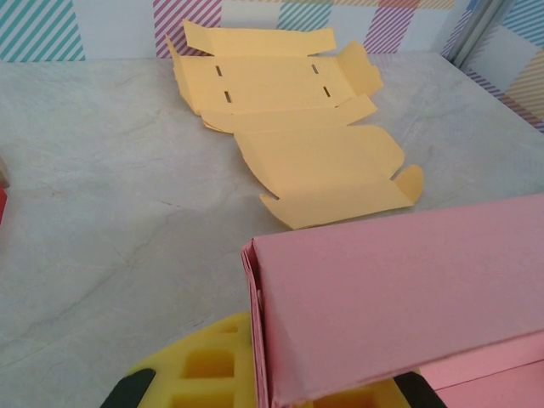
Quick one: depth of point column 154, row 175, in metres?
0.321 metres
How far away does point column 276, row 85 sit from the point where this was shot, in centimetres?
44.8 centimetres
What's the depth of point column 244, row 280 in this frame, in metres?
0.269 metres
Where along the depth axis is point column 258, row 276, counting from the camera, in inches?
2.8 inches
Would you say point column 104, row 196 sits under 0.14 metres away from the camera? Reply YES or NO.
NO
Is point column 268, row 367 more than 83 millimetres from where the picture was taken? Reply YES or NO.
NO
